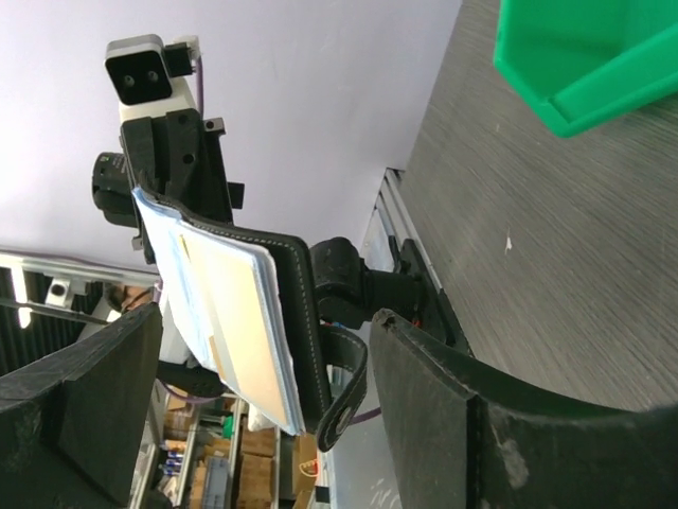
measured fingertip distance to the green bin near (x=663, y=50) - 22.6 cm
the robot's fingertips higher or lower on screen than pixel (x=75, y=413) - higher
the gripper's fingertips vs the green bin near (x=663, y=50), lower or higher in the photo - lower
